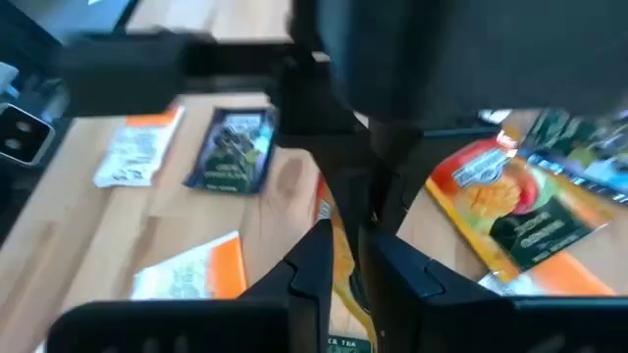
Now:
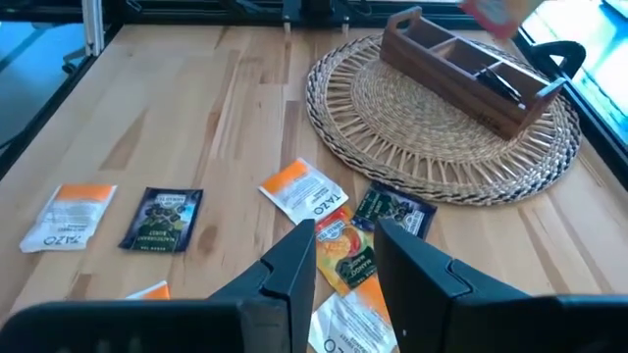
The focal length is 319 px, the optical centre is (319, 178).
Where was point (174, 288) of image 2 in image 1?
[248, 241]
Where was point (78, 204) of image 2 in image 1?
[143, 131]
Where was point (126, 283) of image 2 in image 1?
[194, 231]
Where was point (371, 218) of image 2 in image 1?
[559, 145]
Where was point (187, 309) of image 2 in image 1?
on the gripper
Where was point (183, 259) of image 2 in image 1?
[258, 202]
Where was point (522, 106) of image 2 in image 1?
out of view
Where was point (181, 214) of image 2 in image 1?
[254, 141]
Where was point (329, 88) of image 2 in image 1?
out of view
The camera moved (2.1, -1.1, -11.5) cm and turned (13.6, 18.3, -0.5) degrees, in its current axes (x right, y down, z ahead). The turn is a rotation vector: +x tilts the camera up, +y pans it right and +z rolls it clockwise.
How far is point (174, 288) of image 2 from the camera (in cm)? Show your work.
Same point in image 1: (248, 241)
Lens distortion: small
Without the rotation = (248, 241) rotated by (-13.6, -18.3, 0.5) degrees = (114, 341)
Parallax in x = 114 - 174 = -60 px
Pixels from centre = 114 - 319 = -205 px
Depth = (focal length × move right - pixels from centre × move ahead) / parallax = (319 × 2.1 - (-205) × (-11.5)) / (-60) = (669.9 - 2357.5) / (-60) = -1687.6 / (-60) = 28.1 cm
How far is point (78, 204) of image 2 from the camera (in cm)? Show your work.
Same point in image 1: (143, 131)
Lens distortion: small
Without the rotation = (143, 131) rotated by (-13.6, -18.3, 0.5) degrees = (-22, 203)
Parallax in x = -22 - 78 = -100 px
Pixels from centre = -22 - 319 = -341 px
Depth = (focal length × move right - pixels from centre × move ahead) / parallax = (319 × 2.1 - (-341) × (-11.5)) / (-100) = (669.9 - 3921.5) / (-100) = -3251.6 / (-100) = 32.5 cm
